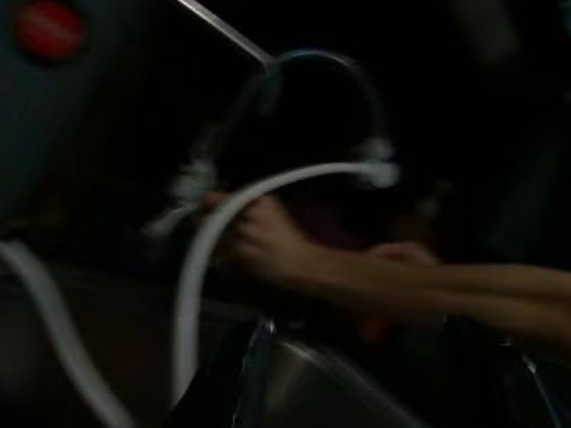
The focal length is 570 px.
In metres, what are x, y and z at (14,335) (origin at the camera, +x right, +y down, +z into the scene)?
(-0.217, 0.098, 0.458)

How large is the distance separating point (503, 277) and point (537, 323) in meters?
0.049

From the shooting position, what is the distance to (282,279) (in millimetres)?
556

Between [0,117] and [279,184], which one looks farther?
[279,184]

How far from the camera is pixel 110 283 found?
1.736ft

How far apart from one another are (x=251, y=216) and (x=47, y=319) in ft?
0.642

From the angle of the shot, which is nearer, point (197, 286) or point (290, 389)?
point (197, 286)

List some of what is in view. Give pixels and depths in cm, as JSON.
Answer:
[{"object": "white hose", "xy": [191, 304], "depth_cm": 43.2}]

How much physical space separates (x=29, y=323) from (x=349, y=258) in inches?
11.37

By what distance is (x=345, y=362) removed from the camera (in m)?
0.730

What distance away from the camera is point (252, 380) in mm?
88

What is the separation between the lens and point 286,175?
0.533 metres

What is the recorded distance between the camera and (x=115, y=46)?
15.96 inches

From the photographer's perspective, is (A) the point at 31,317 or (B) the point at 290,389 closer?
(A) the point at 31,317

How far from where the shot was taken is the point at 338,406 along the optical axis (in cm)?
69.1

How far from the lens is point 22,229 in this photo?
1.620ft

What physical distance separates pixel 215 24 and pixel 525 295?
351 mm

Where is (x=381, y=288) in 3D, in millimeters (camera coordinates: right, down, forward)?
(93, 72, 534)
